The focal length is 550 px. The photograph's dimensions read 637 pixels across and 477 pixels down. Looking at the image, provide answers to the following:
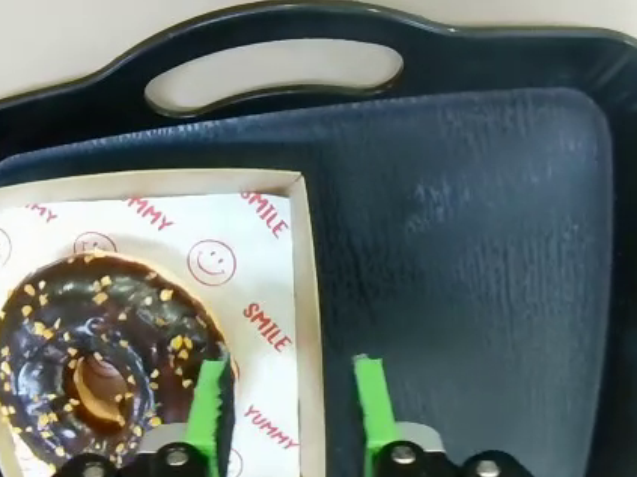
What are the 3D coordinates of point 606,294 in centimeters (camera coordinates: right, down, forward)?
(11.7, 2.2, 20.1)

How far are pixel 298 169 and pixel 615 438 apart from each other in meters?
0.180

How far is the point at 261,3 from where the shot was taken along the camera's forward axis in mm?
144

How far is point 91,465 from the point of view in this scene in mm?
92

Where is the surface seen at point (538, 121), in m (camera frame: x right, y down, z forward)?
(0.080, -0.043, 0.185)

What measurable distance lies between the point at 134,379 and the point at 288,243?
6.8cm

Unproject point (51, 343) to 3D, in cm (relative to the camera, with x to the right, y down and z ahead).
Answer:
(-8.9, 3.5, 16.6)

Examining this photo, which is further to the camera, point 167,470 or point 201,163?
point 201,163

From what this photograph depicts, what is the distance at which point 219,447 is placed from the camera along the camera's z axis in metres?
0.115

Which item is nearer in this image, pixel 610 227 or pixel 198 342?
pixel 198 342

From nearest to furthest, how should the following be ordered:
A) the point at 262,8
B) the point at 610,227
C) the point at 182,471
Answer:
the point at 182,471 → the point at 262,8 → the point at 610,227

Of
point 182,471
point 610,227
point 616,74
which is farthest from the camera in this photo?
point 610,227

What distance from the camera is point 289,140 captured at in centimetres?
18.6

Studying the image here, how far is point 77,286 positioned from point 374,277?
0.104 m

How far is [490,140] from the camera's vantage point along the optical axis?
0.613ft

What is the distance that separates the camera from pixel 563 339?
20.5 centimetres

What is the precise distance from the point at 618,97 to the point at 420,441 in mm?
147

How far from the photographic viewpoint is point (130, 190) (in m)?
0.174

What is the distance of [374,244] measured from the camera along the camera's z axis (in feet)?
0.640

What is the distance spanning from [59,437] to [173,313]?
0.065 metres

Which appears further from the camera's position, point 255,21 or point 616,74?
point 616,74

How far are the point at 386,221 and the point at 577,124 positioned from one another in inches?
3.22

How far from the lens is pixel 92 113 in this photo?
17.2 centimetres
